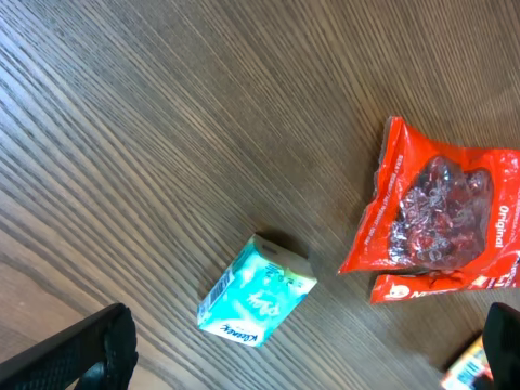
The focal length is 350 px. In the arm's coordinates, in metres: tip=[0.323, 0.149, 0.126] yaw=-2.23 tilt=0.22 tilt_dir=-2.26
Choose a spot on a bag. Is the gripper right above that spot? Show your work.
Bag: at (467, 202)
Going straight down, the gripper lands at: (257, 151)
Gap right in the picture ≈ 0.131 m
Gap up in the picture ≈ -0.032 m
Picture right, in the arm's axes = (cos(yaw), sin(yaw)) = (cos(-2.23), sin(-2.23)) = (-0.612, -0.790)
Picture up, in the arm's axes = (-sin(yaw), cos(yaw)) = (0.790, -0.612)
Move = gap right · picture right + gap up · picture up = 0.131 · (-0.612, -0.790) + (-0.032) · (0.790, -0.612) = (-0.105, -0.084) m
Goal = tip + move = (0.323, 0.149) + (-0.105, -0.084) = (0.218, 0.065) m
Distance to move = √((-0.105)² + (-0.084)²) = 0.134 m
Lined up (within 0.02 m)? 0.134 ≥ 0.02, so no
